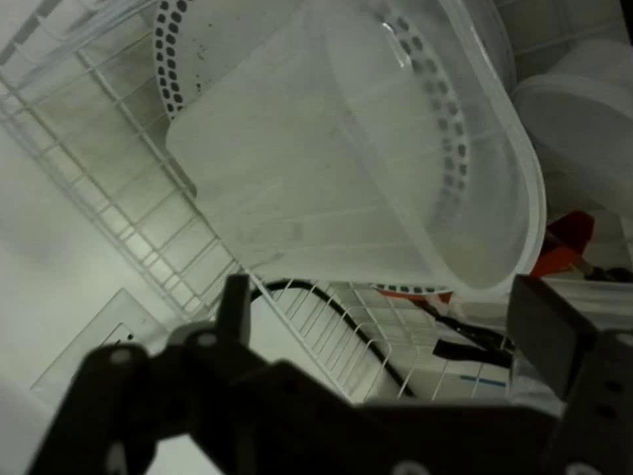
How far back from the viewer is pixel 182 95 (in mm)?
380

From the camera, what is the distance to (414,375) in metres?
0.65

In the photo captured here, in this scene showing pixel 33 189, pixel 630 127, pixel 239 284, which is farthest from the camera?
pixel 33 189

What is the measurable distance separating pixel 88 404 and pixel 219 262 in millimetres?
432

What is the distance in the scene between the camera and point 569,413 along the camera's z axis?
0.09 metres

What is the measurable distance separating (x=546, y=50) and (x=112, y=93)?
35.4 cm

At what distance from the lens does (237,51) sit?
0.33 meters

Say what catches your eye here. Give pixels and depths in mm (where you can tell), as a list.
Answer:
- clear cup (585, 126)
- jar (296, 164)
- rack (141, 135): 460 mm

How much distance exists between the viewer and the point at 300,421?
0.08 m

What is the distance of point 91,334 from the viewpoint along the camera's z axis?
0.43m

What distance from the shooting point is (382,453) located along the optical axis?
7.3cm

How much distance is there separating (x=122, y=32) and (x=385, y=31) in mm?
291

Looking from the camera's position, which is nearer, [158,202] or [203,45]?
[203,45]

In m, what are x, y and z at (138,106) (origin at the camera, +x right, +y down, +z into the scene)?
(-0.171, -0.126, 0.455)

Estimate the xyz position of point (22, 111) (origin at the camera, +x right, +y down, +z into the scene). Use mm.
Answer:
(-249, -107, 396)

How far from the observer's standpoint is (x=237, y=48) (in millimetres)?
327

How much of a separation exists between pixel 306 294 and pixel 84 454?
0.50 m

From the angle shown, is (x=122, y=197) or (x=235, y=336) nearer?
(x=235, y=336)
